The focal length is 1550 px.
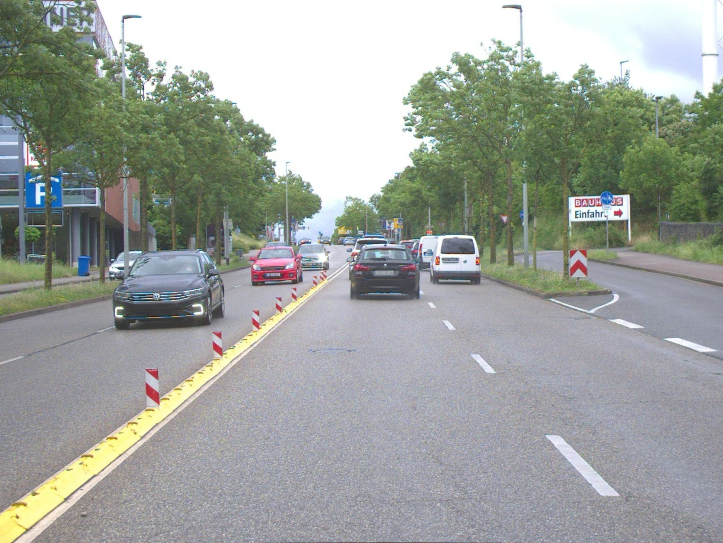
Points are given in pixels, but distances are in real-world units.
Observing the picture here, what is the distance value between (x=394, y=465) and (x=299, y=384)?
6.15 metres

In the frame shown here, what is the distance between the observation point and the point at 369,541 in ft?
26.5

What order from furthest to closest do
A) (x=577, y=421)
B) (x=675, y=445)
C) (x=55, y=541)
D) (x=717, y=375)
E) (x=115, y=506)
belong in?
(x=717, y=375)
(x=577, y=421)
(x=675, y=445)
(x=115, y=506)
(x=55, y=541)

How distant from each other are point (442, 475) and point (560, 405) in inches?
194

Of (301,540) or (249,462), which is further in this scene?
(249,462)

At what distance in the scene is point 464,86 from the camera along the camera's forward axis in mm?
63622

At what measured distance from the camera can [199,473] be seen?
1048 centimetres

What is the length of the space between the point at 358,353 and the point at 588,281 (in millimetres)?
23101

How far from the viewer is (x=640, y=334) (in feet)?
85.7

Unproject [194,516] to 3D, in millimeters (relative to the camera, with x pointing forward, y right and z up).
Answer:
(8820, -948, -1379)

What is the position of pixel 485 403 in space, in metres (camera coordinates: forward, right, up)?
(14.81, 1.18, -1.26)

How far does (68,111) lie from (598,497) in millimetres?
38067

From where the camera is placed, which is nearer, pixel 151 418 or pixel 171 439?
pixel 171 439

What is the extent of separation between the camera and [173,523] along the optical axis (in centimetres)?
861

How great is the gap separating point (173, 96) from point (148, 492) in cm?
5663

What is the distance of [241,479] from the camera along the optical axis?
400 inches

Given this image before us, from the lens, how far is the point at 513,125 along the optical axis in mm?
62595

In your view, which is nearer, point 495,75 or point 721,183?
point 495,75

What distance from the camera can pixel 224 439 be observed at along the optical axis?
39.8 ft

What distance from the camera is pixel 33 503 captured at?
923cm

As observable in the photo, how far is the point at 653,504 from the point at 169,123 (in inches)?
1846

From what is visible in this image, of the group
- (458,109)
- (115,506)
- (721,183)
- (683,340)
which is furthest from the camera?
(721,183)

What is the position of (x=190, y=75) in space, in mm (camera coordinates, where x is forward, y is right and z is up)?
(63766, -7055, 8003)
